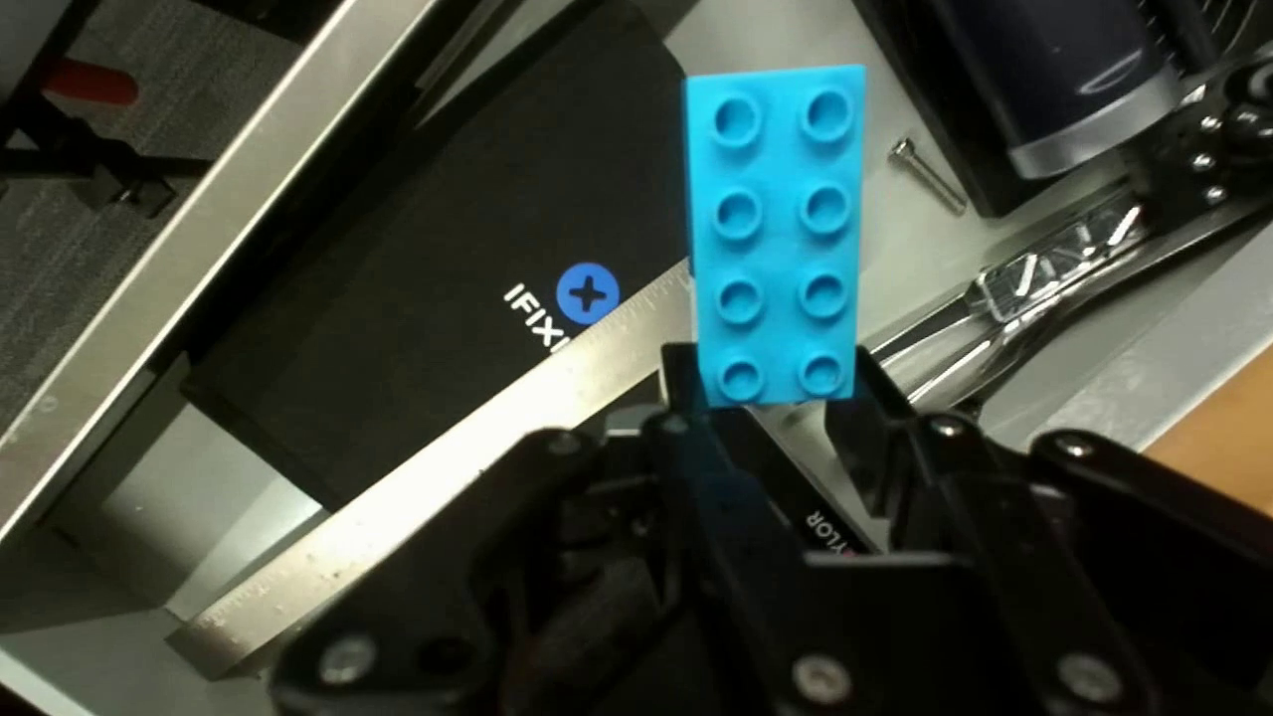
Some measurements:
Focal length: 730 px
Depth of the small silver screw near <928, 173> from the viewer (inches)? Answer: It's roughly 10.0 in from the lens.
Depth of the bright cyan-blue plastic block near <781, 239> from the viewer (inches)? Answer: It's roughly 5.5 in from the lens.
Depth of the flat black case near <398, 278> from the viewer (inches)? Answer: It's roughly 10.5 in from the lens.
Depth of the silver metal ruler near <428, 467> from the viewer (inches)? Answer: It's roughly 10.7 in from the lens.
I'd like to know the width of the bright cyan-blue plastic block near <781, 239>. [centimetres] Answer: It's about 3.2 cm across.
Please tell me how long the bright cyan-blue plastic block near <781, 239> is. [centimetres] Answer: That's around 6.4 cm.
